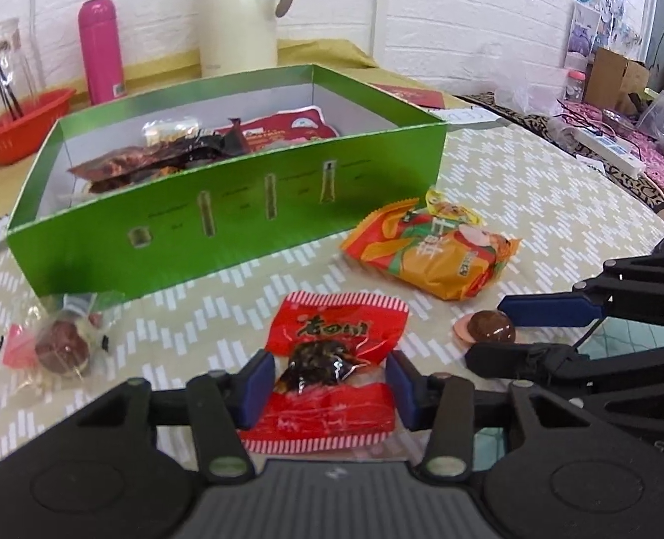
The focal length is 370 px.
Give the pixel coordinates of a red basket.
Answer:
[24, 119]

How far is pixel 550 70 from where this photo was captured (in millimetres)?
988

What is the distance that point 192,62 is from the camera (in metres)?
0.55

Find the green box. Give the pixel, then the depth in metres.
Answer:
(228, 216), 0.194 metres

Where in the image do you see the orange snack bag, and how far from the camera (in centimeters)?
[432,251], 20.2 centimeters

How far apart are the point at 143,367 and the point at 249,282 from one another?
0.08 meters

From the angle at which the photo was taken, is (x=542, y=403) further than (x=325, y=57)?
No

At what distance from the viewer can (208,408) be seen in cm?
8.1

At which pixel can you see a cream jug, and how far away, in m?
(241, 7), 0.444 m

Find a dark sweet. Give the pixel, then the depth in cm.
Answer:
(61, 346), 13.7 cm

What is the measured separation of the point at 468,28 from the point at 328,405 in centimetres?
99.1

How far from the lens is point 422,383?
111 mm

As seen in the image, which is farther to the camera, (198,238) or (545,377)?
(198,238)

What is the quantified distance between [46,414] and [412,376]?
0.17 meters

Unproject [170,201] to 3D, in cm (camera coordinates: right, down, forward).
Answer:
(-8.0, -3.4, 17.0)

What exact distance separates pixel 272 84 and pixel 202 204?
0.23 m

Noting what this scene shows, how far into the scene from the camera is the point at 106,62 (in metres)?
0.42

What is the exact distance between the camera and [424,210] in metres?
0.27

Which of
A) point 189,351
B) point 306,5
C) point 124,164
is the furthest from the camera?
point 306,5

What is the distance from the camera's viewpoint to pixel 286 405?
0.14 m

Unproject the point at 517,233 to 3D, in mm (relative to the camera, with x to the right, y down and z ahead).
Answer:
(140, -27, 256)

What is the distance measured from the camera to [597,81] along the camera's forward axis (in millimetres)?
1021

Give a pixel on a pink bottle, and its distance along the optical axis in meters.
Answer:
(101, 50), 0.399 meters
